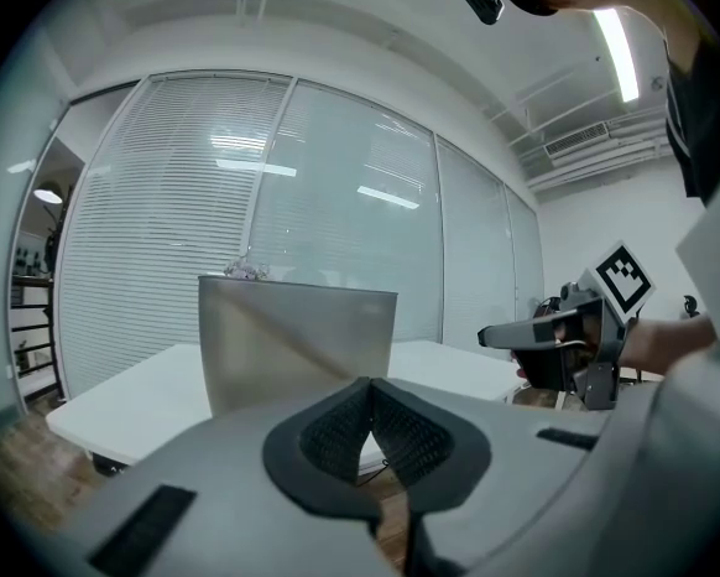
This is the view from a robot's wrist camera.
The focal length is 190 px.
**Question:** How far does the camera sit from the spot at pixel (x=511, y=165)?
**Answer:** Roughly 1800 millimetres from the viewpoint.

**Question:** Where along the depth axis is the container at (x=298, y=343), counting from the camera?
**Answer:** Its depth is about 259 millimetres.

**Question:** which one closer to camera, the spot at pixel (x=497, y=259) or the spot at pixel (x=381, y=169)?
**Answer:** That's the spot at pixel (x=381, y=169).

